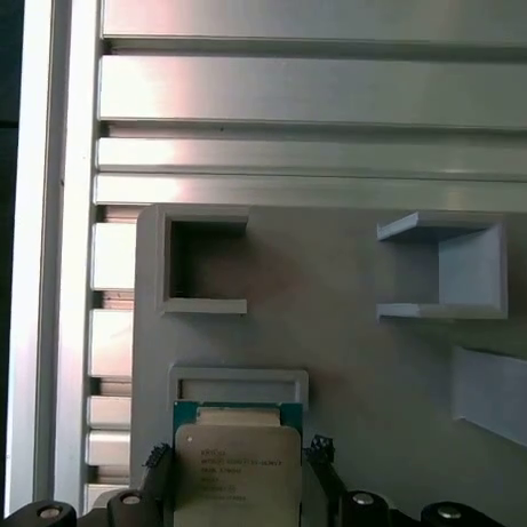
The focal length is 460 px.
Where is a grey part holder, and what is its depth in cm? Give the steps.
Position in the image: (465, 240)
Edge pixels: (441, 317), (443, 211)
Size in pixels = √((443 − 441)² + (317 − 211)²) = 106 px
Actual size ≈ 3.9 cm
Depth = focal length × actual size ÷ size in pixels = 460 × 3.9 ÷ 106 = 16.9 cm
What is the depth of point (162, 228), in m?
0.165
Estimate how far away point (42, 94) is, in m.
0.212
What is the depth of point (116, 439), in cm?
20.7
